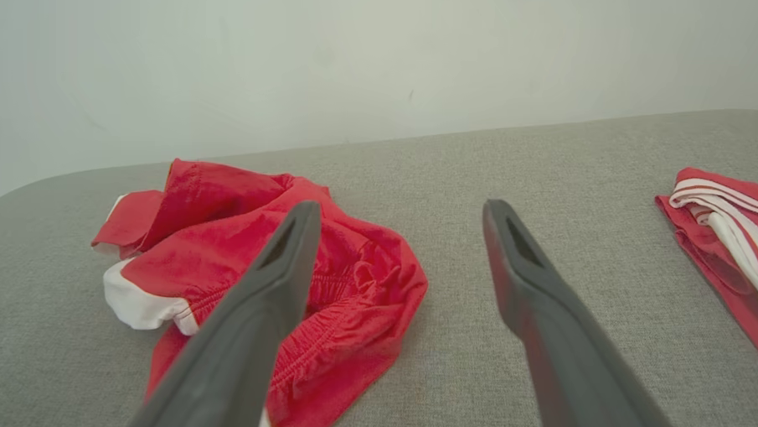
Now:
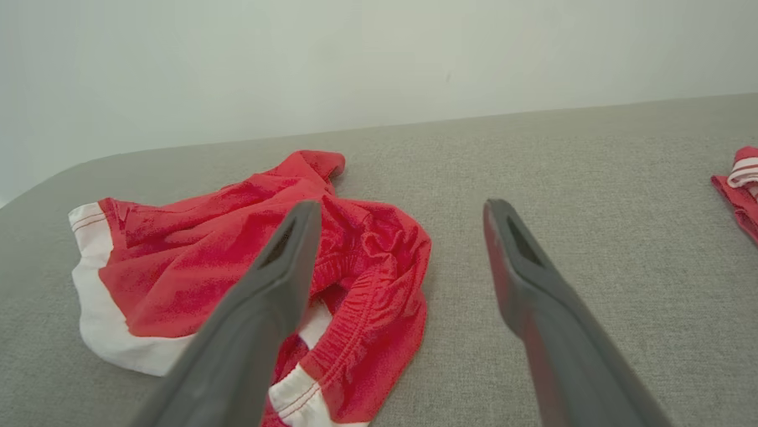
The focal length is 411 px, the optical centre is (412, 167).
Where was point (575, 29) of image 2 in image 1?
[533, 49]
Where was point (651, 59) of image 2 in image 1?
[606, 78]
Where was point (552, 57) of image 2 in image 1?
[512, 76]
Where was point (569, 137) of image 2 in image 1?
[523, 157]
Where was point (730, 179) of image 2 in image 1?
[672, 200]
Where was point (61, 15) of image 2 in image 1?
[12, 29]
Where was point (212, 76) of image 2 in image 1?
[171, 93]
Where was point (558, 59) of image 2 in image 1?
[517, 77]
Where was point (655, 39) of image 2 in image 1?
[609, 59]
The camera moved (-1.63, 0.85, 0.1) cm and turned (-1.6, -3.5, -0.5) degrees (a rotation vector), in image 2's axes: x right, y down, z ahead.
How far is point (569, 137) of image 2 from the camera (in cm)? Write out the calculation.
In image 1: (523, 157)
Lens distortion: small
With the camera's turn undone = (523, 157) rotated by (1.6, 3.5, 0.5) degrees = (551, 146)
Disparity in x = 551 - 569 = -18 px
Pixels from centre = 551 - 412 = 139 px
Depth = (focal length * move right - pixels from centre * move ahead) / disparity = (411 * (-1.63) - 139 * 0.1) / (-18) = (-669.93 - 13.9) / (-18) = -683.83 / (-18) = 38.0 cm
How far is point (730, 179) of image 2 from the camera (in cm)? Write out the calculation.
In image 1: (672, 200)
Lens distortion: too large to triangulate
Depth ≈ 26.8 cm
